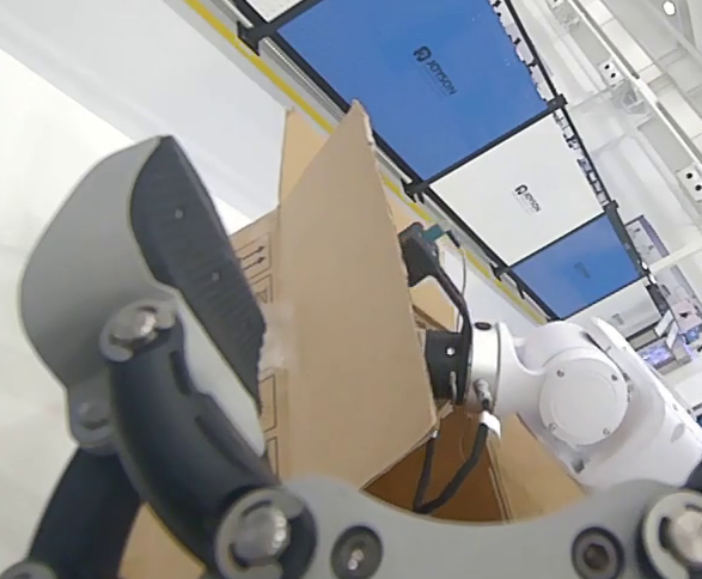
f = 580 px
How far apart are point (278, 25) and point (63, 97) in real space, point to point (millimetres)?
Estimated: 2298 millimetres.
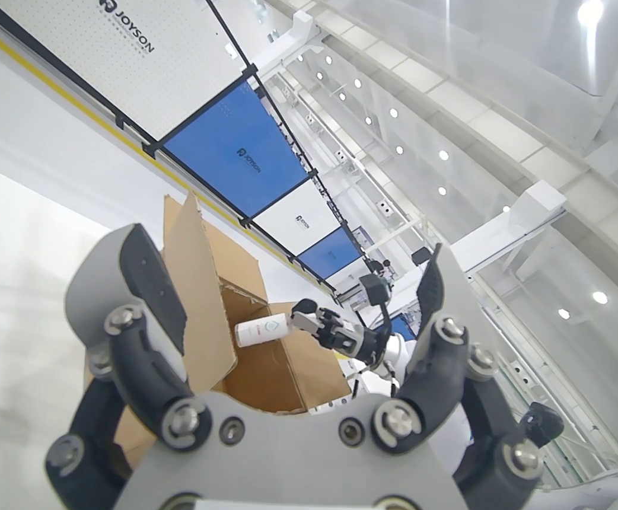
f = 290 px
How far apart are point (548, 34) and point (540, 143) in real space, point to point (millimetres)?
Estimated: 2495 millimetres.
